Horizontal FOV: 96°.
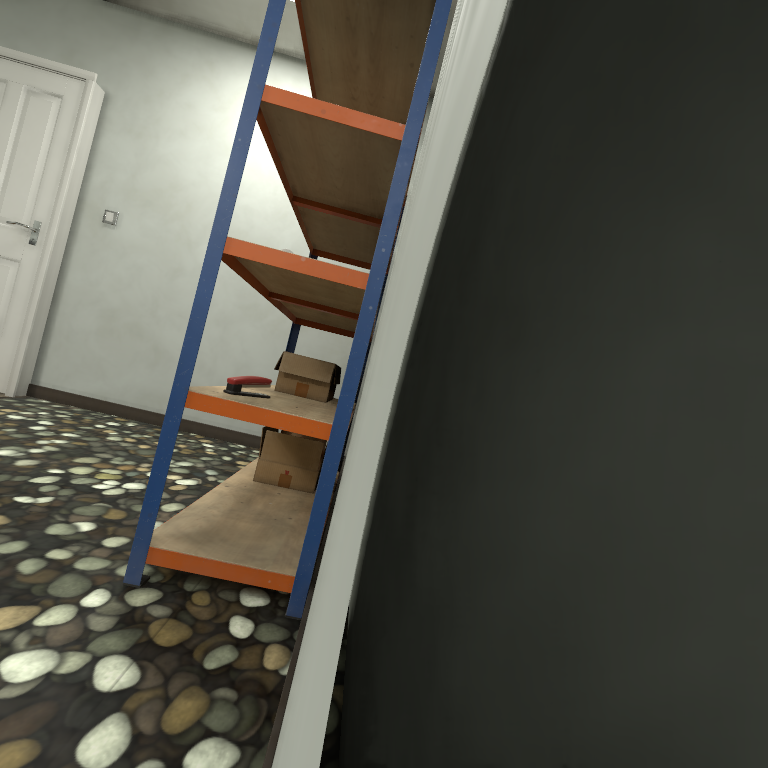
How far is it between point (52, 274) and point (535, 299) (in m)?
2.994

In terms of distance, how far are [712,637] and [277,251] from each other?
885 millimetres

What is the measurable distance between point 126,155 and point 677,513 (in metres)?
3.157

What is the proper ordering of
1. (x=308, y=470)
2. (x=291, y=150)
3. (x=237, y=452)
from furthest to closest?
(x=237, y=452), (x=308, y=470), (x=291, y=150)

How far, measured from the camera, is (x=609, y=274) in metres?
0.164

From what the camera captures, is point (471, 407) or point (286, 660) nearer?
point (471, 407)

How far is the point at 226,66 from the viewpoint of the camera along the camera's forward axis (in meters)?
2.264

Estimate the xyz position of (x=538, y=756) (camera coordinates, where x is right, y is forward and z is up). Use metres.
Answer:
(0.061, 0.135, -0.147)

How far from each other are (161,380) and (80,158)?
1.478m

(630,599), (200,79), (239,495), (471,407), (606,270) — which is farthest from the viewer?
(200,79)

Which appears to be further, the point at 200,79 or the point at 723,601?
the point at 200,79

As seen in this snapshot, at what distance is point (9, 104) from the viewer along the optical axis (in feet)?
6.845

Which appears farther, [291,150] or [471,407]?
[291,150]

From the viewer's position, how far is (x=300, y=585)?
815 millimetres

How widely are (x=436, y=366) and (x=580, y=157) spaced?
32.9 cm

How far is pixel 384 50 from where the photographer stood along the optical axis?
1043mm

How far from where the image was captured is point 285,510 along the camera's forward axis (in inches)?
46.06

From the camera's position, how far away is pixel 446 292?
1.953 feet

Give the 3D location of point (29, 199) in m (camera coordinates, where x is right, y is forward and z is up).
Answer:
(-2.176, 2.099, 1.133)

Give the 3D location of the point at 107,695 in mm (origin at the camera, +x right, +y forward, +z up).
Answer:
(-445, 551, -502)

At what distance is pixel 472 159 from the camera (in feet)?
2.187

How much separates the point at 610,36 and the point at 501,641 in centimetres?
37.3

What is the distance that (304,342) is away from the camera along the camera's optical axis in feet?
7.534
